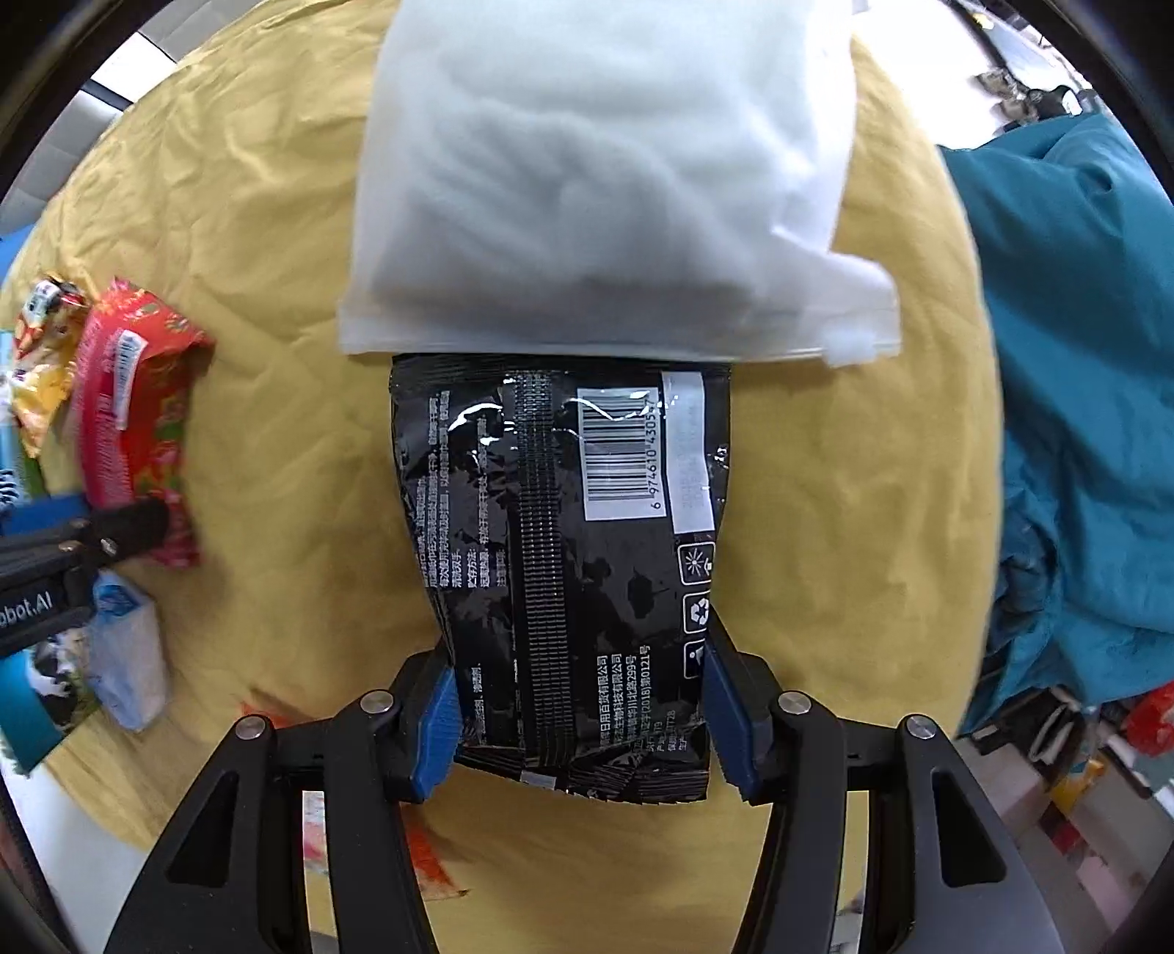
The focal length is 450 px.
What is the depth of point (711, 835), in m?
0.139
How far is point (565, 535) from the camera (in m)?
0.089
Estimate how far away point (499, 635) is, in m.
0.090
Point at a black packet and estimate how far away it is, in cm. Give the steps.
Pixel: (564, 558)
Edge pixels: (421, 572), (710, 585)
Apparent span = √((710 - 421)² + (585 - 572)²) = 289 px
True span ≈ 6.1 cm
Distance = focal length · true span / apparent span = 450 · 6.1 / 289 = 9.5 cm
